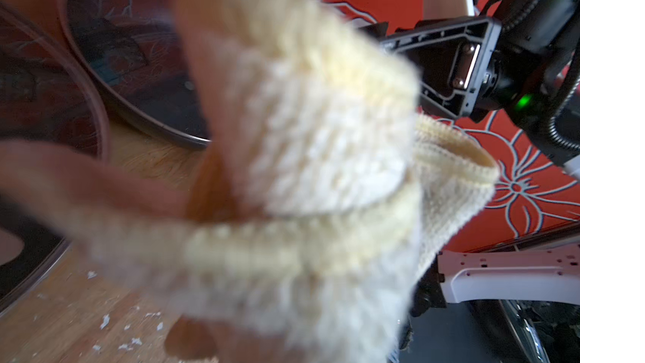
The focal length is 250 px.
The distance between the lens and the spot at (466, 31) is 6.3 inches.
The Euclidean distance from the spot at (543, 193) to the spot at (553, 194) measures 0.8 inches.
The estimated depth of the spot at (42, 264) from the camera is 8.0 inches.
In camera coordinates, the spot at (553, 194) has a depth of 21.3 inches.
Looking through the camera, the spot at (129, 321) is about 11.4 inches away.
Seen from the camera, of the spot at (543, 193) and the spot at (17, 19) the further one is the spot at (543, 193).
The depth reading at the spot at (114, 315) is 11.2 inches.
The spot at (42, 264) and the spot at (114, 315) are 4.2 inches apart.
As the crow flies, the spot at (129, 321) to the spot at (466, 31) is 15.3 inches.
